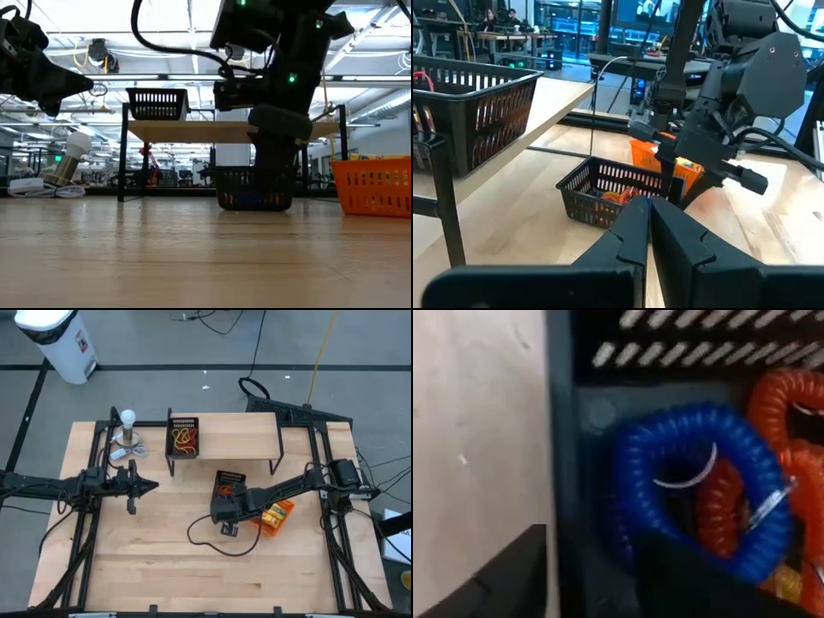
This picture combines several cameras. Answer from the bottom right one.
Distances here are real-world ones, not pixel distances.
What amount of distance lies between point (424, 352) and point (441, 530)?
0.05 m

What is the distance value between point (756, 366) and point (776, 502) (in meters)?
0.04

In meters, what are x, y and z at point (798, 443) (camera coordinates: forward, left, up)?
(0.134, -0.052, 0.006)

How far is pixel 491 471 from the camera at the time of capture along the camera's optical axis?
119 mm

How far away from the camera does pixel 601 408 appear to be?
128 millimetres

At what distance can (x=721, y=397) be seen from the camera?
14.1 centimetres

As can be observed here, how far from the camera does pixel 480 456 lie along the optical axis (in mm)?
118

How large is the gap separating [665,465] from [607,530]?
26mm

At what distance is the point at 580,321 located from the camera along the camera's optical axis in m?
0.09

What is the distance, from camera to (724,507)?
0.13 metres

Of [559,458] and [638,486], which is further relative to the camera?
[638,486]

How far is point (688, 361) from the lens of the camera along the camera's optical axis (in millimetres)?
124

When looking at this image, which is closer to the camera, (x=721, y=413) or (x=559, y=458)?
(x=559, y=458)

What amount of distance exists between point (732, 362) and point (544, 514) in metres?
0.07

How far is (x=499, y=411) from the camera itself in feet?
0.39

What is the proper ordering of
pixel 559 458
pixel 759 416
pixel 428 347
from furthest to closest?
pixel 759 416 > pixel 428 347 > pixel 559 458

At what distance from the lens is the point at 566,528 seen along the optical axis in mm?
74

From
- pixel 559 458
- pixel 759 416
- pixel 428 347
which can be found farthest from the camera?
pixel 759 416

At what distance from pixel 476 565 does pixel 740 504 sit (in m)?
0.08

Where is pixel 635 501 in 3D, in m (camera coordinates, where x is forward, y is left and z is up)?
(0.119, -0.004, -0.010)

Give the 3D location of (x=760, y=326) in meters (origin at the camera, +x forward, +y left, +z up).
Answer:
(0.107, -0.033, 0.033)

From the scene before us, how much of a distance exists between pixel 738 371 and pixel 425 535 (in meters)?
0.11
